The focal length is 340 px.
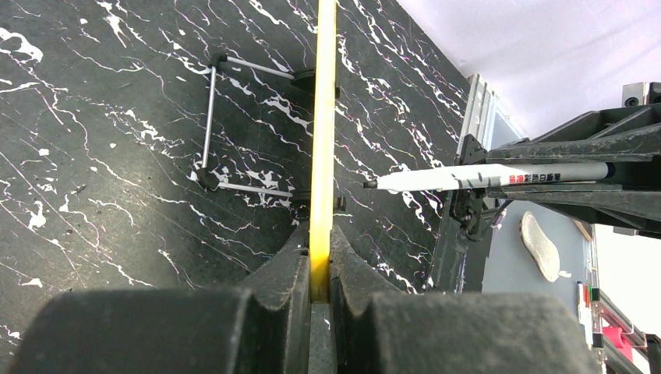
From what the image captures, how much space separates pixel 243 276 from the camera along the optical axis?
33.4 cm

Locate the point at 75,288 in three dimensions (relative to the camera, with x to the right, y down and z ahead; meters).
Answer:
(-0.192, 0.076, 0.256)

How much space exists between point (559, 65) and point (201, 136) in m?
0.718

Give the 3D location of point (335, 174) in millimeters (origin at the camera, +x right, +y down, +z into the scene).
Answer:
(14, -21, 439)

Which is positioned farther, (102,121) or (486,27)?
(486,27)

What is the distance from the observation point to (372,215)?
0.456 metres

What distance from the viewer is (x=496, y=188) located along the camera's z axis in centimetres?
15.1

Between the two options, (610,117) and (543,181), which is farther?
(610,117)

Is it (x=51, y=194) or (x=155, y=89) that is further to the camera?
(x=155, y=89)

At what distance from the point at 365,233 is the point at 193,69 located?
0.925 feet

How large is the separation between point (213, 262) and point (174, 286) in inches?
1.59

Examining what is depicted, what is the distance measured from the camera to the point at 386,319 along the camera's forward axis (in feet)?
0.103

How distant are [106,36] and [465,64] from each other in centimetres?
68.5

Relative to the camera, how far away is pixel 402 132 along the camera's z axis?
1.792ft

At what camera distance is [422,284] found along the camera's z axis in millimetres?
476

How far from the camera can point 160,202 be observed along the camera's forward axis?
12.14 inches

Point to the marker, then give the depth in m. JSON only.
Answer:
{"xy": [483, 178], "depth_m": 0.141}

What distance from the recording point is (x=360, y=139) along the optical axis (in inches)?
19.03
